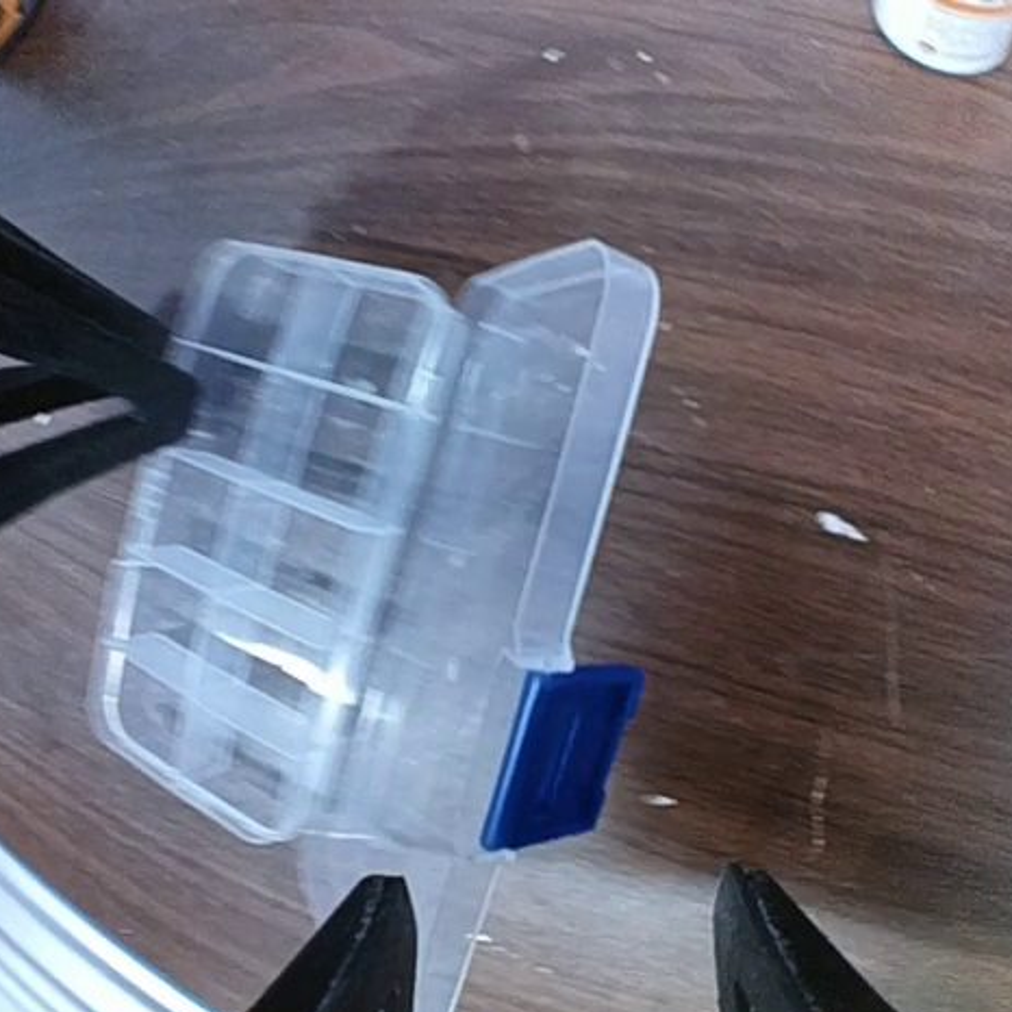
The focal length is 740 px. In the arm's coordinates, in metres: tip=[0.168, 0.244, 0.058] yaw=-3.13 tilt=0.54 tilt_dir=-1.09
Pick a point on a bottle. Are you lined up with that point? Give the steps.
Bottle: pixel (958, 38)
Where the gripper would land: (629, 800)
Gap right in the picture ≈ 0.079 m
Gap up in the picture ≈ 0.153 m
Picture right, in the arm's axes = (cos(yaw), sin(yaw)) = (cos(-3.13), sin(-3.13)) = (-1.000, -0.012)
Picture up, in the arm's axes = (-sin(yaw), cos(yaw)) = (0.012, -1.000)
Move = gap right × picture right + gap up × picture up = 0.079 × (-1.000, -0.012) + 0.153 × (0.012, -1.000) = (-0.077, -0.154) m
Target = tip + move = (0.168, 0.244) + (-0.077, -0.154) = (0.091, 0.090) m
Length of the move = √((-0.077)² + (-0.154)²) = 0.172 m
Lined up (within 0.02 m)? 0.172 ≥ 0.02, so no
